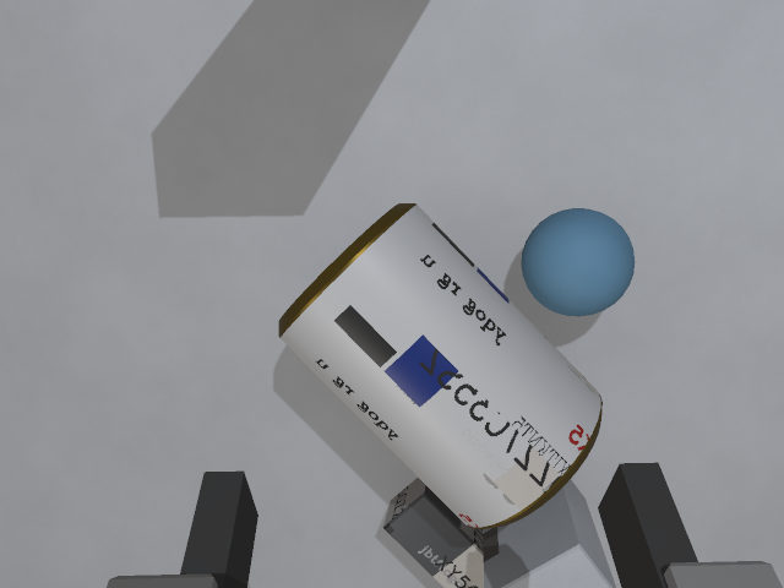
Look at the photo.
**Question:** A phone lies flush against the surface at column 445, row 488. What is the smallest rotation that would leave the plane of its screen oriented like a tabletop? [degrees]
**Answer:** 41

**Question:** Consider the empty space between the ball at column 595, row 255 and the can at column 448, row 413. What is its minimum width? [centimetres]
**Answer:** 0.9

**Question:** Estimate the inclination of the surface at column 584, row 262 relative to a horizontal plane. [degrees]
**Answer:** 8

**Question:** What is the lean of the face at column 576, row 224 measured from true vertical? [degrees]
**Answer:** 39

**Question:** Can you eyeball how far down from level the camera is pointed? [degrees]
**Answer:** 77

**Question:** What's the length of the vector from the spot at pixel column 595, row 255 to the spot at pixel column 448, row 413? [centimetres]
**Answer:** 7.8

